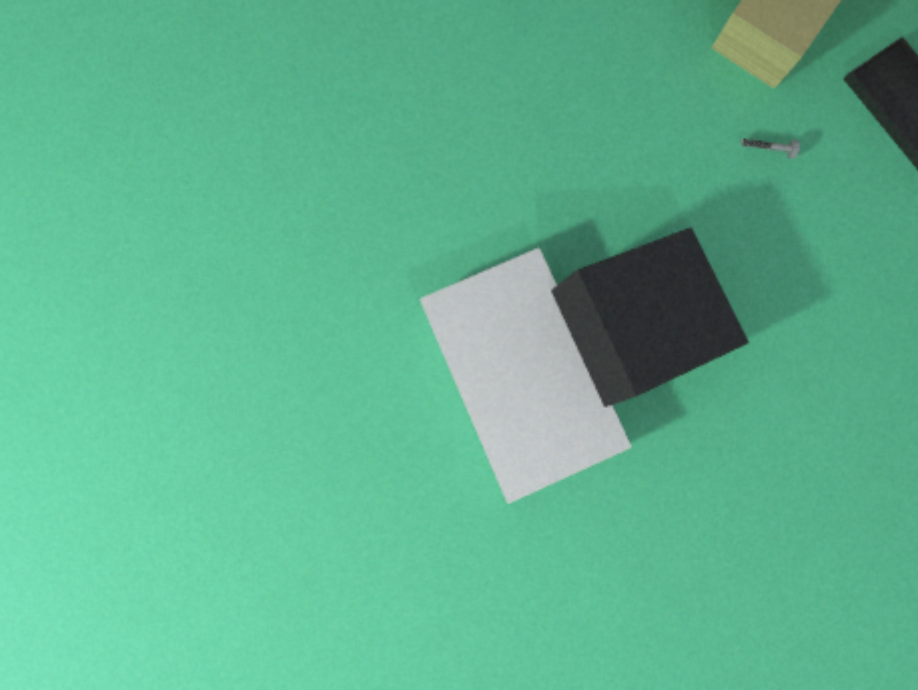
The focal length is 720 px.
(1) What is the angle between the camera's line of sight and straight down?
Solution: roughly 7°
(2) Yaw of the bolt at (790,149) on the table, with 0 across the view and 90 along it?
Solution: roughly 9°
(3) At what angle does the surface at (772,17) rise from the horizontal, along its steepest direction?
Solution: roughly 0°
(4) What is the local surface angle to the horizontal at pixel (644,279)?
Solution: roughly 18°
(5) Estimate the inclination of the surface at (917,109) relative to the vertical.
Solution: roughly 90°
